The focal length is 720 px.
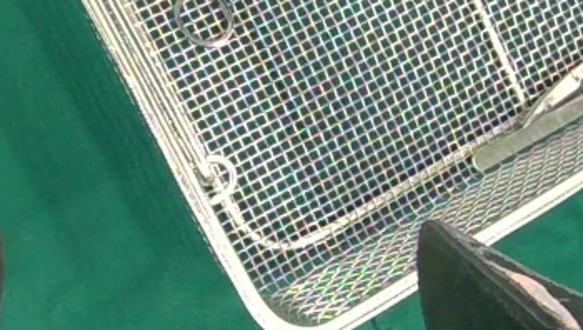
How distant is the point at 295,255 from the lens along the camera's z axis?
33.3 cm

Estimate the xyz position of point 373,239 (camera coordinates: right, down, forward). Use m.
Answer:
(0.037, 0.034, 0.340)

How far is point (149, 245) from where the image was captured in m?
0.316

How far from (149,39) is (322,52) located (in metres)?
0.081

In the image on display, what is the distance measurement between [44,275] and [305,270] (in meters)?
0.117

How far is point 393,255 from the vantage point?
1.029ft

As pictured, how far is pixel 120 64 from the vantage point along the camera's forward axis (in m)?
0.245

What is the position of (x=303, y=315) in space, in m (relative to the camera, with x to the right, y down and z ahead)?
(0.004, 0.060, 0.288)

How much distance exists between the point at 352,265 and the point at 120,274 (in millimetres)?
102

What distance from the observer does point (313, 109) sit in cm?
33.9

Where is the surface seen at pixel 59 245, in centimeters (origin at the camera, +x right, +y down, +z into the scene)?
(-10.1, 3.5, 30.5)

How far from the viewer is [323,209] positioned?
0.339m

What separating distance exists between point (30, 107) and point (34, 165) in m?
0.025

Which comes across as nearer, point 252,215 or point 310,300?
point 310,300

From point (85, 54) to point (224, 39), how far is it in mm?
62

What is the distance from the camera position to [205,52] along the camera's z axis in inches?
12.70

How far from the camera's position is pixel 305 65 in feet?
1.095

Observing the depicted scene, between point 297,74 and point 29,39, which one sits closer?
point 29,39

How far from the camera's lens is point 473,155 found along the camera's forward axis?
35.8 centimetres

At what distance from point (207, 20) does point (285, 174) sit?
3.11 inches

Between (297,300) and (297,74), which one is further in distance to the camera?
(297,74)
